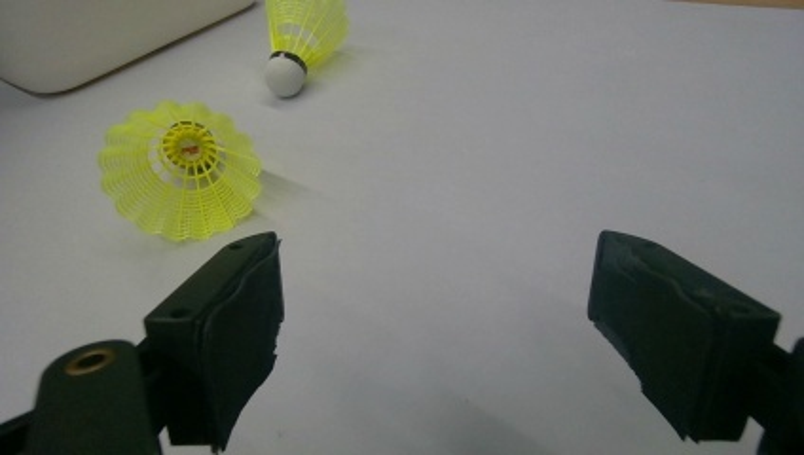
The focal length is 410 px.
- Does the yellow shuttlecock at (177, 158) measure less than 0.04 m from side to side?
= no
